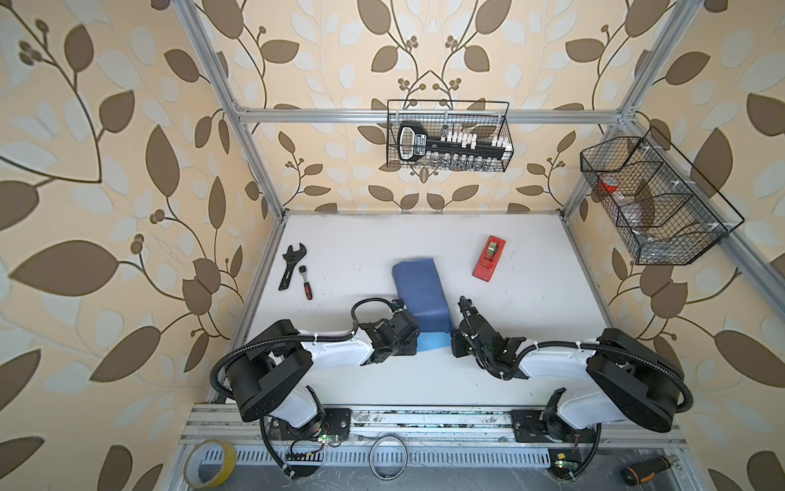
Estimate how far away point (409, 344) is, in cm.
71.3
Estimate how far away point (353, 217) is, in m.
1.219
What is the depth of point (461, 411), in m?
0.784
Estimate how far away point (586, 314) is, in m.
0.949
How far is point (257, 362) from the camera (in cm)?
47.1
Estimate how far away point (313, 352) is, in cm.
48.2
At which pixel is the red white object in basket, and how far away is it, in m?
(606, 185), 0.815 m
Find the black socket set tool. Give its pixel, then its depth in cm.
(451, 150), 86.8 cm
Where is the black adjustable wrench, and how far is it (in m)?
(291, 257), 1.073 m
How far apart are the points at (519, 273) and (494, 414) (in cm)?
45.1
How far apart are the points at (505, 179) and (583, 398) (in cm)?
78.1
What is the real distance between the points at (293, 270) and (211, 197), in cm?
34.3
